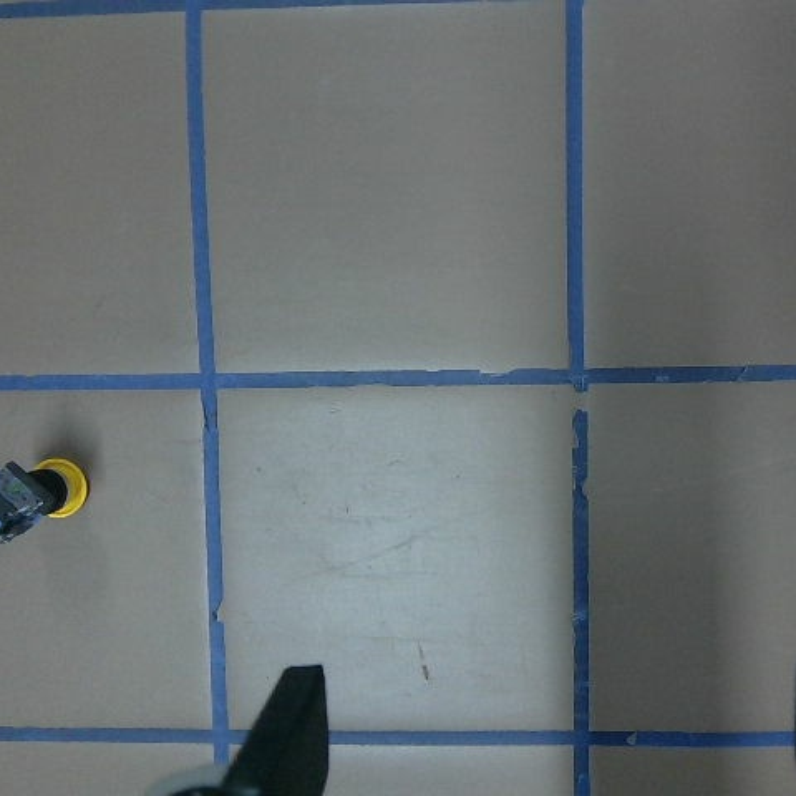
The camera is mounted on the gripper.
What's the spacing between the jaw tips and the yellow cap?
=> 17.3 inches
